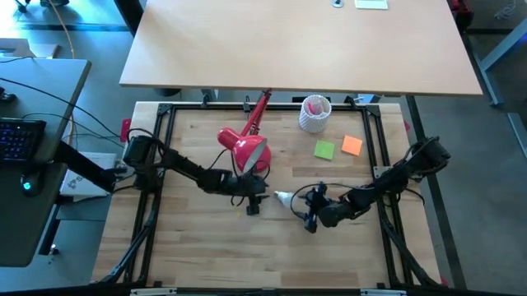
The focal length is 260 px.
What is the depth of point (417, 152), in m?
0.709
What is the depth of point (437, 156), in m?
0.663
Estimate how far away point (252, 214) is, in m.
0.919
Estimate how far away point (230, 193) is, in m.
0.884
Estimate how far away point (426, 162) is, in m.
0.694
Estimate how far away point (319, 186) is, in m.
0.936
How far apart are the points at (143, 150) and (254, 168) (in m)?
0.399
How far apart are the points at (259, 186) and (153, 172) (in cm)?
37.3
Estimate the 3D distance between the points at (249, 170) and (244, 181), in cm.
14.1
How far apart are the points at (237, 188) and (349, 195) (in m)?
0.352
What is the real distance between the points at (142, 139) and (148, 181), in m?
0.251
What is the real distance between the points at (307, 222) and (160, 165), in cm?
50.3
